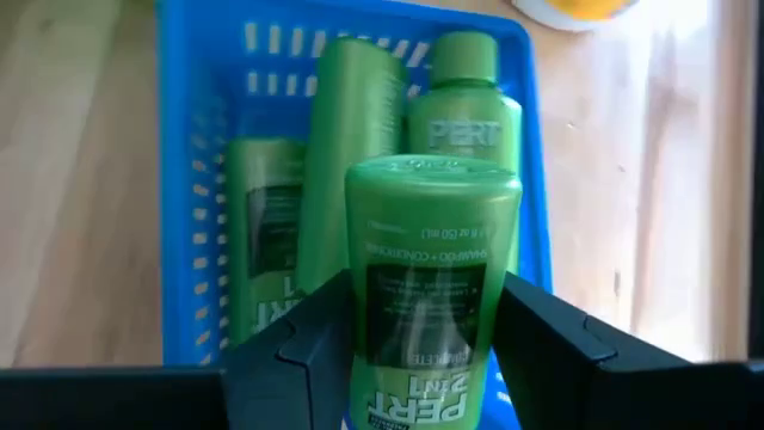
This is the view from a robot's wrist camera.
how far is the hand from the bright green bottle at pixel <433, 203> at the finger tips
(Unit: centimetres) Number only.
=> 4.1
